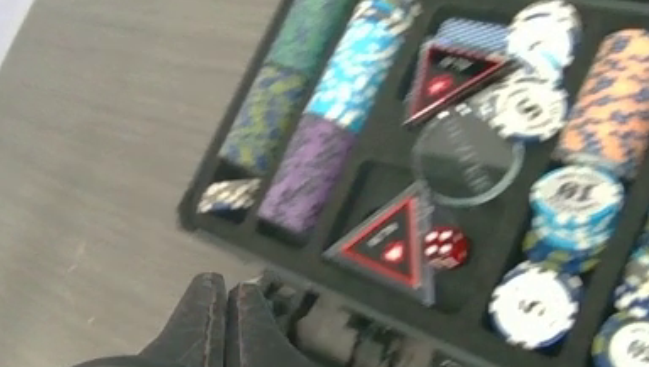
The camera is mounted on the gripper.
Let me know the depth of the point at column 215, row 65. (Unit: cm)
It's roughly 61.1 centimeters from the lens.

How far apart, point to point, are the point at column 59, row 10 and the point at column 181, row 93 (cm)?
Estimated: 23.0 centimeters.

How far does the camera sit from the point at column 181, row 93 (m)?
Its depth is about 0.617 meters.

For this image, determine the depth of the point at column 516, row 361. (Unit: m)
About 0.366 meters.

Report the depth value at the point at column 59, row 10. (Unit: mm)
Somewhere near 748 millimeters.

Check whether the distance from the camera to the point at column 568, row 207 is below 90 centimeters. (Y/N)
Y

